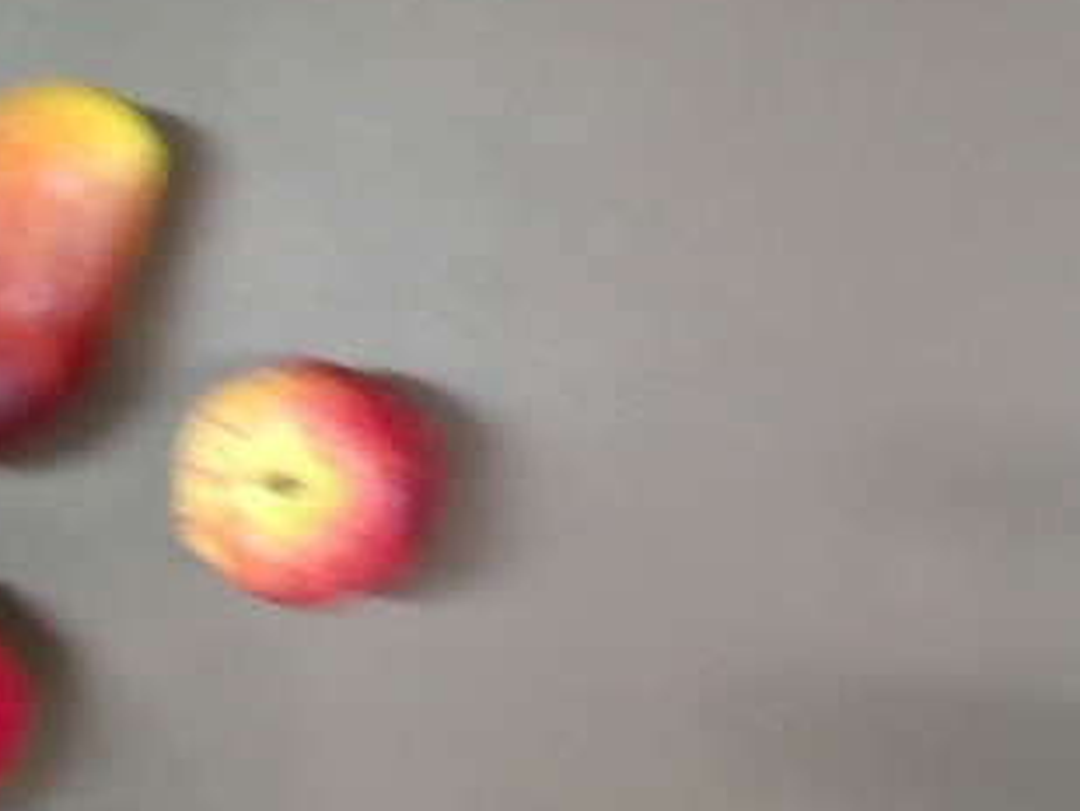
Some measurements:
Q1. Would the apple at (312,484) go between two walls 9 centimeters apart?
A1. yes

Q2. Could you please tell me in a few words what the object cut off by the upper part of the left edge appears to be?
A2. A mango, it appears.

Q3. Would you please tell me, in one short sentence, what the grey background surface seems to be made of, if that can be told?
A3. It looks like a smooth, plain grey surface, but the photo is too blurry to tell the material.

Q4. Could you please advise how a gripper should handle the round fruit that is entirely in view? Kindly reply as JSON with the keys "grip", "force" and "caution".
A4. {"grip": "close the fingers on opposite sides around its widest part", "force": "gentle but firm", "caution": "avoid squeezing hard or dropping it, as it may bruise or roll"}

